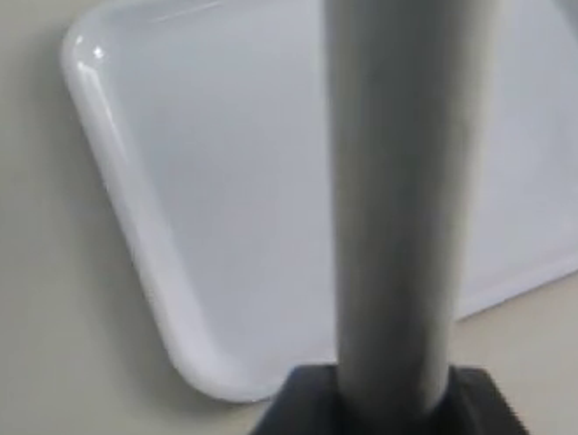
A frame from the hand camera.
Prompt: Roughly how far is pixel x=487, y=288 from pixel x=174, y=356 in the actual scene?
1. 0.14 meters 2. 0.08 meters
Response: 1.

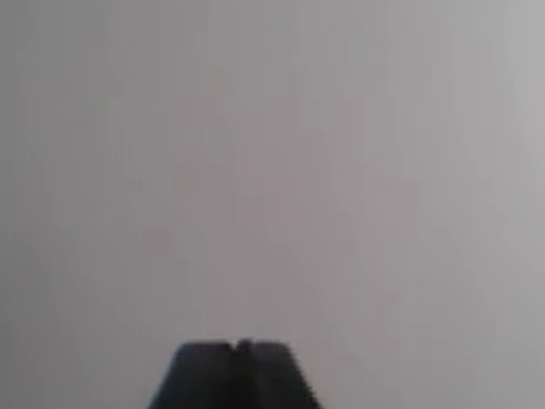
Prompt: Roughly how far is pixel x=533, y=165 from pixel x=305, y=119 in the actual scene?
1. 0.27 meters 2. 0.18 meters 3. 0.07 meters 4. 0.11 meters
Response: 4.

